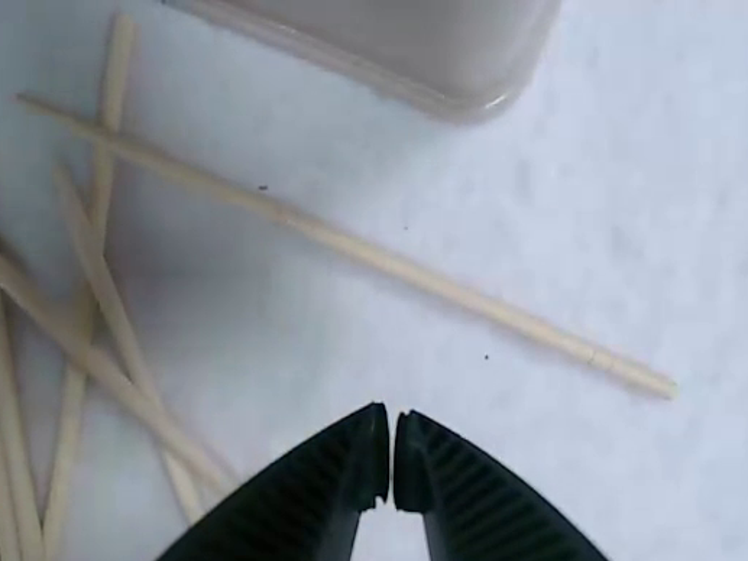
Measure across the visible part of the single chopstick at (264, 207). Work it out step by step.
True size ≈ 20.0 cm
Endpoints: (20, 98), (677, 392)
Size in the image = sqrt((677 - 20)^2 + (392 - 98)^2) = 720 px
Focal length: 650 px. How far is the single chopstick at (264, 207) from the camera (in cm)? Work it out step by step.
Distance = focal length * true size / size in the image = 650 * 20.0 / 720 = 18.1 cm
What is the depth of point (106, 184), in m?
0.182
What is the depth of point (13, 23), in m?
0.180
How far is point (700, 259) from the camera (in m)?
0.177
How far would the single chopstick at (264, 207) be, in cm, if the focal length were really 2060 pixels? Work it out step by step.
Distance = focal length * true size / size in the image = 2060 * 20.0 / 720 = 57.2 cm
